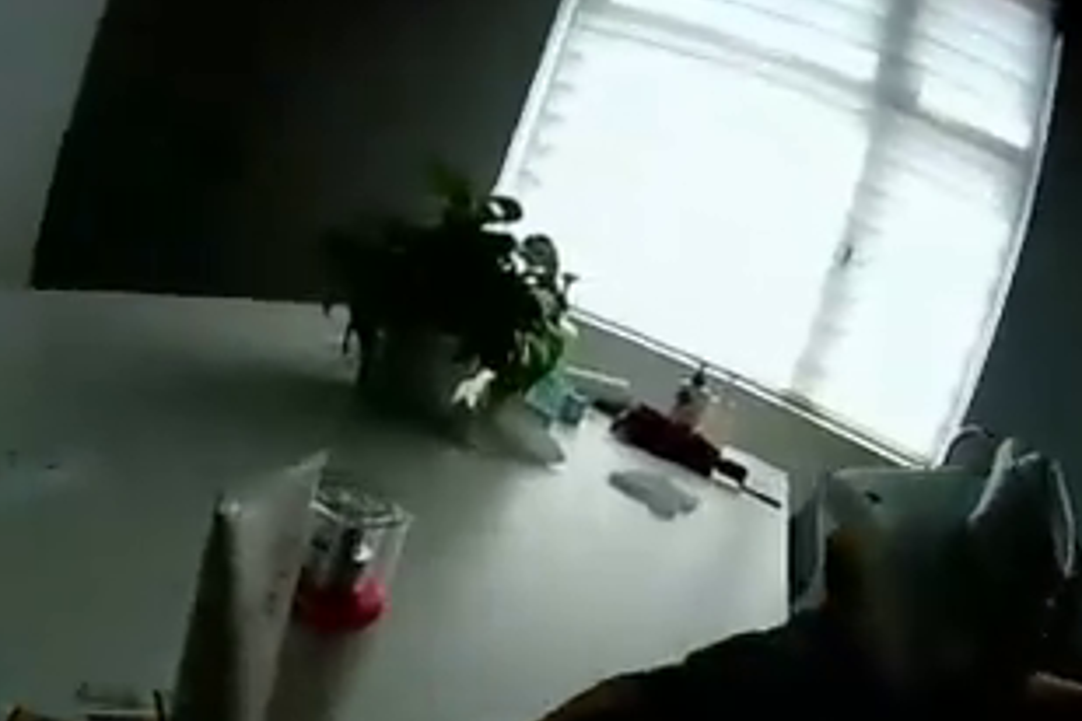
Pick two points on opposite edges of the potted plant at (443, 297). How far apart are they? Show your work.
True span ≈ 31.8 cm
Opposite edges: (390, 218), (510, 394)
Apparent span = √((510 - 390)² + (394 - 218)²) = 213 px
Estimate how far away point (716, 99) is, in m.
2.15
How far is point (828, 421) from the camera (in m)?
2.11
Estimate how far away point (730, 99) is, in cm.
212.7
